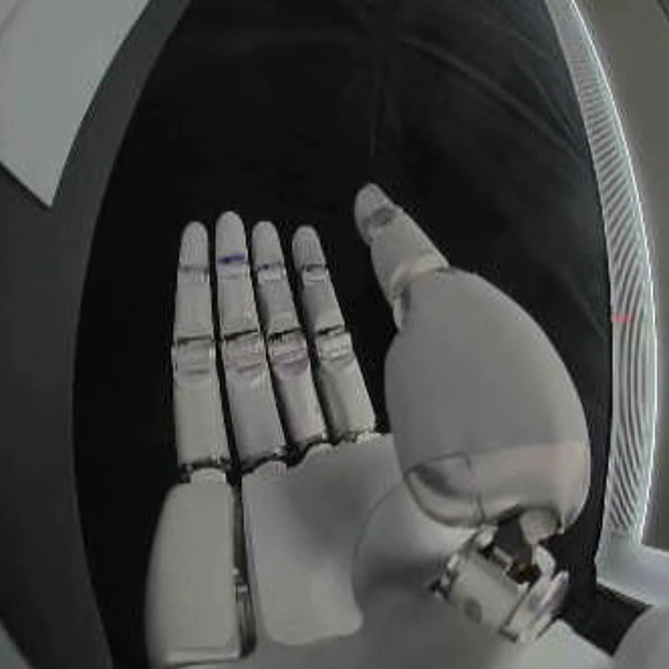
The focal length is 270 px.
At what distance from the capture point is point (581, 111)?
3.349 ft

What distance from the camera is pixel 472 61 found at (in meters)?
0.79

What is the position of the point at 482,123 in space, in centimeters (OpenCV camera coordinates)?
(55.5, -63.8, 78.7)

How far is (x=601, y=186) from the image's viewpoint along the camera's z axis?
3.198 ft

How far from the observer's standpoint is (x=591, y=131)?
3.220 feet

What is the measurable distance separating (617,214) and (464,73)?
111.7 cm

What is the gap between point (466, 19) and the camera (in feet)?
2.61

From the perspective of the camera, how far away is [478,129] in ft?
2.56

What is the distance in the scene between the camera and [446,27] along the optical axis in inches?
29.97

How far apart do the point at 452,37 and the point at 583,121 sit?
3.883 feet

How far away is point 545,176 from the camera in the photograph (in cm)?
87.5

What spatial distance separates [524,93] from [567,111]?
510mm

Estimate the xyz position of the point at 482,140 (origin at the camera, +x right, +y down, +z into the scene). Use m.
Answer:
(0.541, -0.572, 0.784)

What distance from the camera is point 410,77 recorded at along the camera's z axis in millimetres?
712

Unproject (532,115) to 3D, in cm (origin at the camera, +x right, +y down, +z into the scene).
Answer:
(94.8, -83.3, 88.2)
